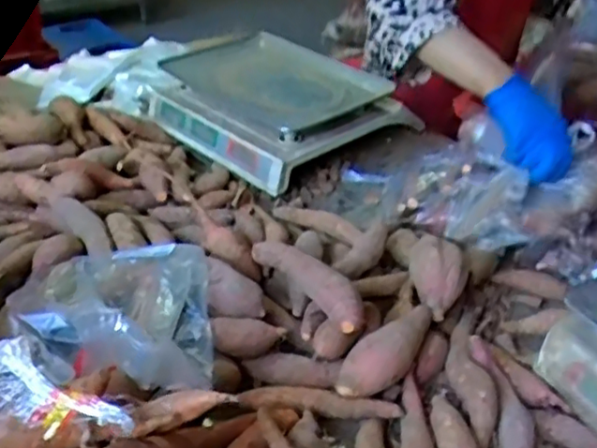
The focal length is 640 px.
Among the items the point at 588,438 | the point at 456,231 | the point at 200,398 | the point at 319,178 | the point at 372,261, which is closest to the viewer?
the point at 200,398

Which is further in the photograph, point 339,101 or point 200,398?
point 339,101

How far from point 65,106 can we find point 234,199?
339 millimetres

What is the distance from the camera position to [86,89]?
1.150 meters

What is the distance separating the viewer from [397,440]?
579mm

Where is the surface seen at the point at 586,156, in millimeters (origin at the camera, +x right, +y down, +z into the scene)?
(350, -83, 776)

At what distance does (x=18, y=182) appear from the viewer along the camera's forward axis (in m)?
0.799

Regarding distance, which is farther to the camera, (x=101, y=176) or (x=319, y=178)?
(x=319, y=178)

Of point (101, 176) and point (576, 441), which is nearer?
point (576, 441)

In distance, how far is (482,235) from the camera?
751 mm

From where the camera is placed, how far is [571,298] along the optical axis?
590 mm

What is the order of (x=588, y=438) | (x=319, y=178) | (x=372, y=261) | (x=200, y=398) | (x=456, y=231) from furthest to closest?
(x=319, y=178), (x=456, y=231), (x=372, y=261), (x=588, y=438), (x=200, y=398)

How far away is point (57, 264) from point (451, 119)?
705 mm

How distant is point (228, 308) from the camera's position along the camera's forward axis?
636 millimetres

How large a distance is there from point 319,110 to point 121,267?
455mm

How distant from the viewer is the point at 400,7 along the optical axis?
0.848 metres

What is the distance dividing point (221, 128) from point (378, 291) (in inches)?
15.00

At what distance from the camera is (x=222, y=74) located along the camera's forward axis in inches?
42.35

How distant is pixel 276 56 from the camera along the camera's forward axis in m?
1.097

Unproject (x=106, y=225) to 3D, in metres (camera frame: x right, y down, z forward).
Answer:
(-0.224, 0.002, 0.744)

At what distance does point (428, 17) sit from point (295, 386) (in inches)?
19.95

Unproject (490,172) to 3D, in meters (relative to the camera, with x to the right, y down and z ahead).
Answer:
(0.251, -0.067, 0.833)

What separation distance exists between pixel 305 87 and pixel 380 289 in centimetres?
42.5
